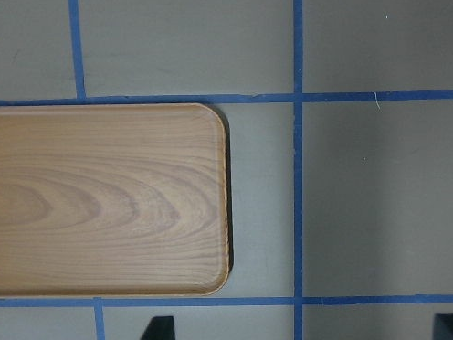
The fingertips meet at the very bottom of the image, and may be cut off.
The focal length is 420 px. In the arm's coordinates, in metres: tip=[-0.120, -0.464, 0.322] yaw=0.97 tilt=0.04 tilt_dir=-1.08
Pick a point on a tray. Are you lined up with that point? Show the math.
Tray: pixel (100, 199)
Spot straight below the gripper: (285, 181)
Error right in the image ≈ -0.216 m
Error up in the image ≈ -0.019 m
Image right, in the arm's axes = (cos(yaw), sin(yaw)) = (cos(0.97), sin(0.97)) = (0.565, 0.825)
Image up, in the arm's axes = (-sin(yaw), cos(yaw)) = (-0.825, 0.565)
Move = error right × image right + error up × image up = -0.216 × (0.565, 0.825) + (-0.019) × (-0.825, 0.565) = (-0.106, -0.189) m
Goal = tip + move = (-0.120, -0.464) + (-0.106, -0.189) = (-0.226, -0.653) m
Length of the move = √((-0.106)² + (-0.189)²) = 0.217 m
Lined up (within 0.02 m)? 0.217 ≥ 0.02, so no
